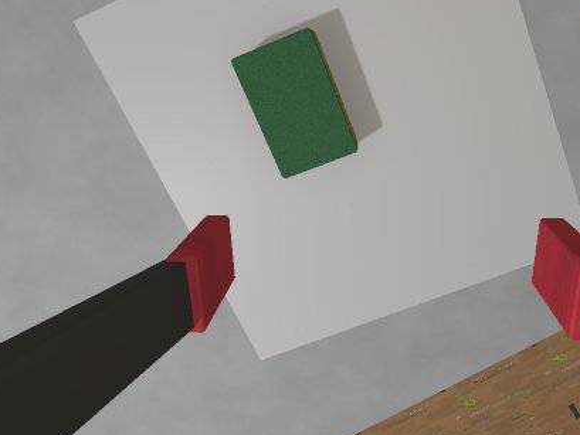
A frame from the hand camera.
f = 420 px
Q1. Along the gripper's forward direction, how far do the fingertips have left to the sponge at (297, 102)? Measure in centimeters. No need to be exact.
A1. Approx. 24 cm.

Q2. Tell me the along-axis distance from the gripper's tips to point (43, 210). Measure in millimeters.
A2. Approx. 270 mm.

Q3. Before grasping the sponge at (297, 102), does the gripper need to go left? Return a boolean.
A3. True

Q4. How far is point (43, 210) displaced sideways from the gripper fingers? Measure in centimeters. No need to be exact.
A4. 34 cm left.

